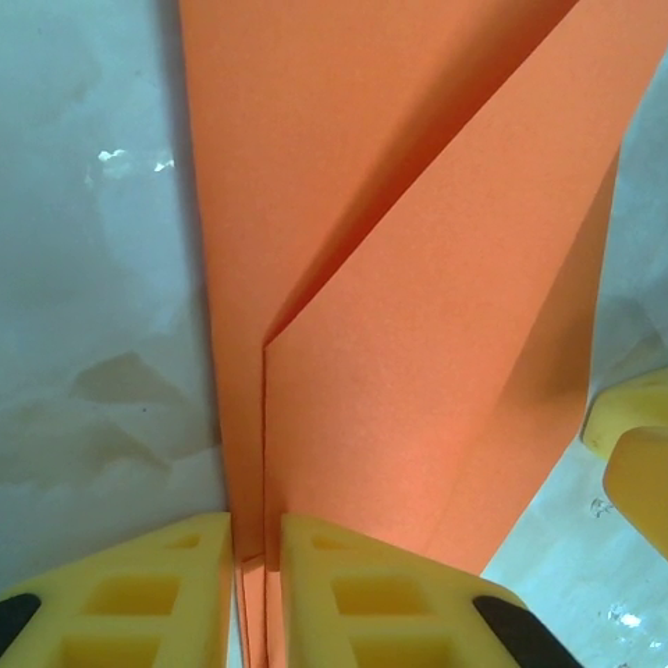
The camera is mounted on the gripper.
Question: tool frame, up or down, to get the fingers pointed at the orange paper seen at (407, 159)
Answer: Up.

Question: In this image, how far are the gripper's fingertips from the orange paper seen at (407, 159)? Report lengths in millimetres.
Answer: 67 millimetres.

